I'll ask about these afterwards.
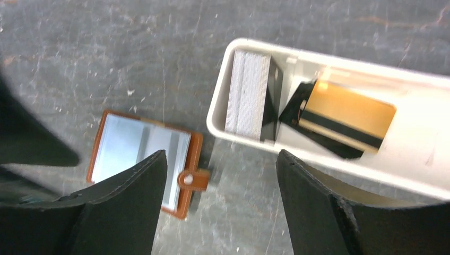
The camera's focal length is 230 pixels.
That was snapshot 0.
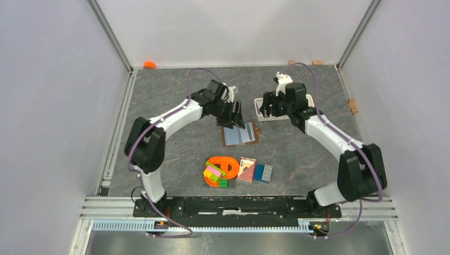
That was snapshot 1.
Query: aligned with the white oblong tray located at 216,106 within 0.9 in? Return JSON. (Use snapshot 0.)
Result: {"estimate": false}
